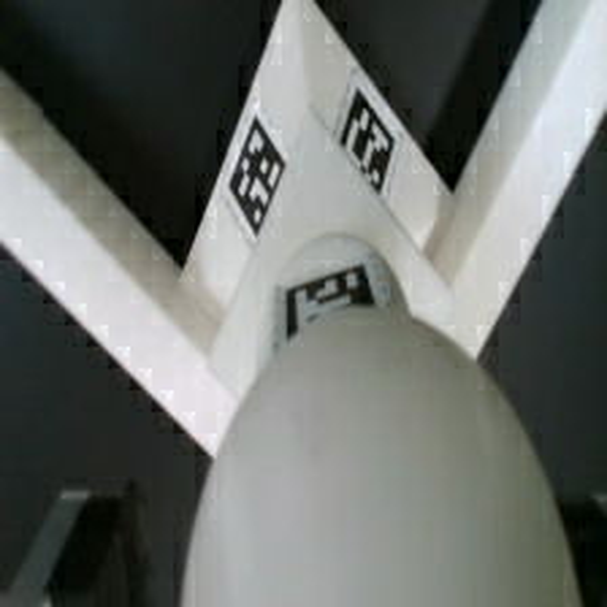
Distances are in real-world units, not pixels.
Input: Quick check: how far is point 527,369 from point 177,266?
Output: I get 6.7 in.
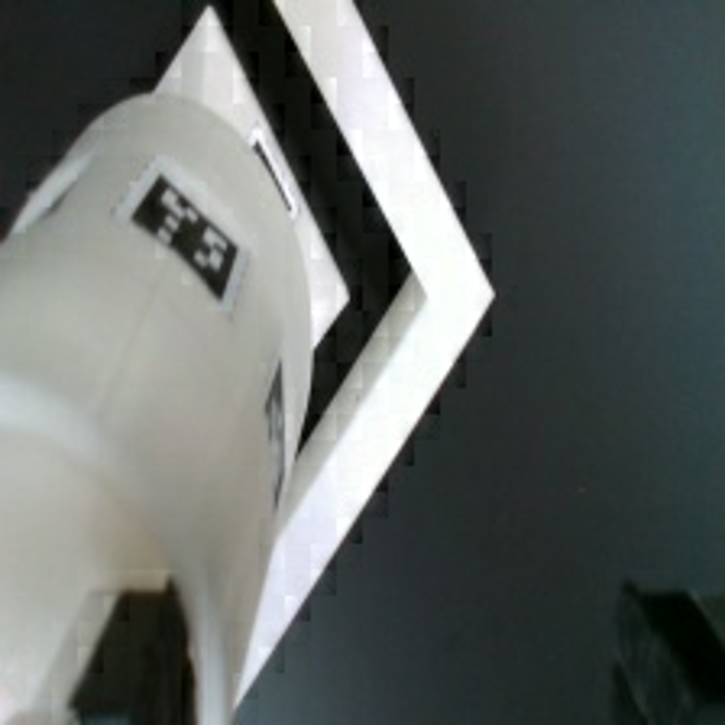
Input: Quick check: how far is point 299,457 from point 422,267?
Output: I get 3.0 in.
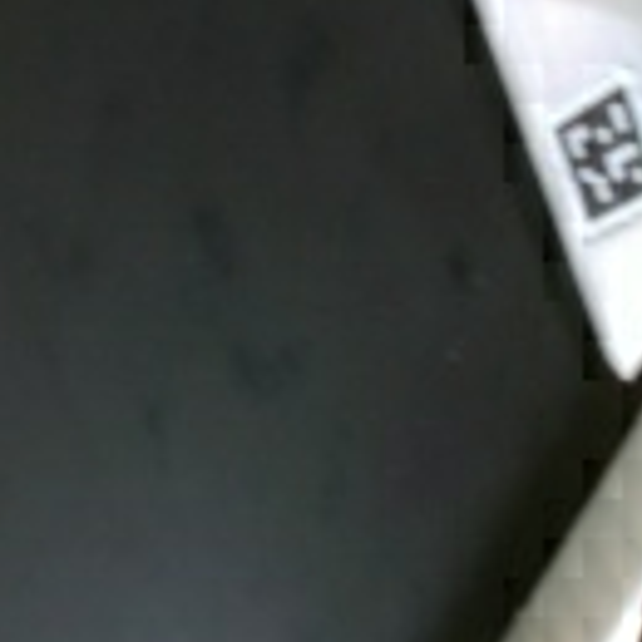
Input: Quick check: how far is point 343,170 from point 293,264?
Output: I get 0.9 in.
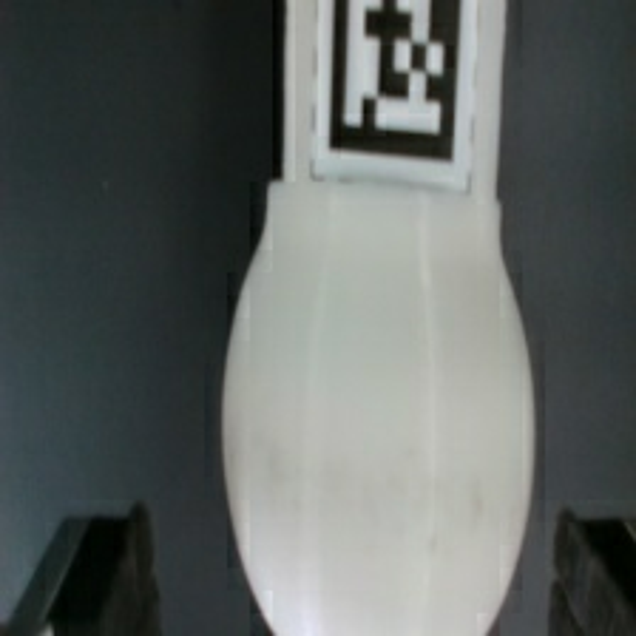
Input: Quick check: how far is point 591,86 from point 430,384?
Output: I get 3.1 in.
